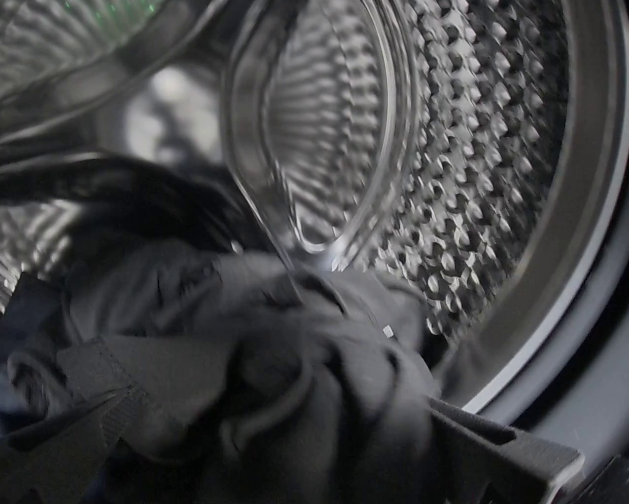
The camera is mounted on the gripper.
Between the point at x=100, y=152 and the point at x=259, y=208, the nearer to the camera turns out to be the point at x=100, y=152.
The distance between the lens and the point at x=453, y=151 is 238 mm.
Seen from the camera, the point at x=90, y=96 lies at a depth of 113 mm.
